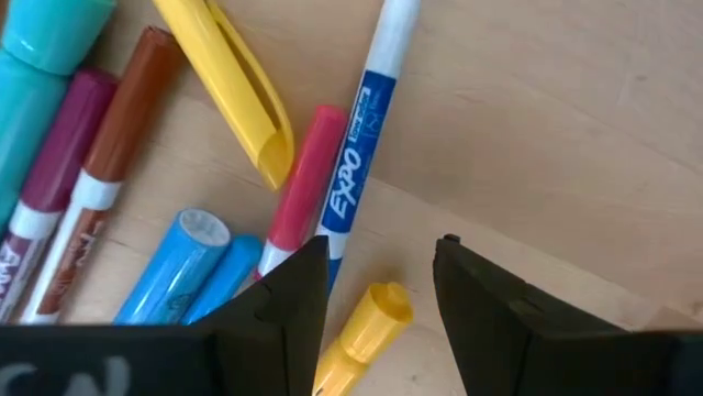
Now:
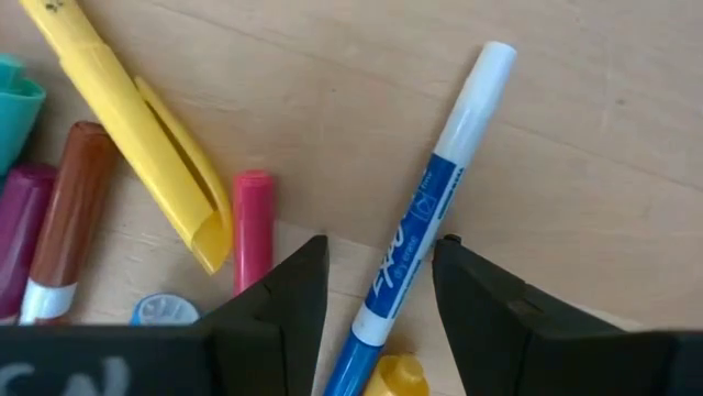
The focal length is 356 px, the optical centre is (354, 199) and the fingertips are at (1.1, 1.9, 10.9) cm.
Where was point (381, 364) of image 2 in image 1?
[376, 289]
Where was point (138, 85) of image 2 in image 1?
[210, 4]
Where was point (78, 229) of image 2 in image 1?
[131, 132]
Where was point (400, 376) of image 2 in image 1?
[390, 299]
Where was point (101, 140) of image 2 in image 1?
[170, 47]
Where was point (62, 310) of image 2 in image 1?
[105, 206]
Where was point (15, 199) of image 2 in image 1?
[81, 97]
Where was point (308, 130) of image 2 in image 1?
[348, 68]
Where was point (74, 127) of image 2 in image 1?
[146, 29]
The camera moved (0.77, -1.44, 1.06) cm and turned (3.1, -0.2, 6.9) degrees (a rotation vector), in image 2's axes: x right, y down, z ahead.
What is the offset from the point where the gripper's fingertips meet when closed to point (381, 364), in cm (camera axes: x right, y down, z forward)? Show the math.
Match in image 1: (376, 289)
Lens distortion: small
With the camera's turn undone = (376, 289) rotated by (-3.1, 0.2, -6.9) degrees = (390, 306)
Shift in y = 306 - 364 = -58 px
Pixels from centre = 306 - 199 = 107 px
Depth = (focal length × move down - pixels from centre × move ahead) / shift = (356 × (-1.44) - 107 × 1.06) / (-58) = (-512.64 - 113.42) / (-58) = -626.06 / (-58) = 10.8 cm
Right of the camera = (x - centre x) × depth / focal length = (381 - 354) × 10.8 / 356 = 0.8 cm
Down from the camera = (y - centre y) × depth / focal length = (364 - 199) × 10.8 / 356 = 5.0 cm
From the fingertips = (right, down, depth) - fingertips = (0.8, 5.0, 10.8) - (1.1, 1.9, 10.9) = (-0.3, 3.1, -0.1) cm
Between the fingers? no
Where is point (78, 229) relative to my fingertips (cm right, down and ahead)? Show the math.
Match in image 1: (131, 132)
Lens distortion: small
With the camera's turn undone = (131, 132) rotated by (-3.1, 0.2, -6.9) degrees = (129, 179)
Shift in x = 129 - 78 = 51 px
Pixels from centre = 129 - 354 = -225 px
Depth = (focal length × move right - pixels from centre × move ahead) / shift = (356 × 0.77 - (-225) × 1.06) / 51 = (274.12 - (-238.5)) / 51 = 512.62 / 51 = 10.1 cm
Right of the camera ≈ -8.0 cm
Down from the camera ≈ 0.9 cm
From the fingertips = (right, down, depth) - fingertips = (-8.0, 0.9, 10.1) - (1.1, 1.9, 10.9) = (-9.1, -1.0, -0.8) cm
Between the fingers? no
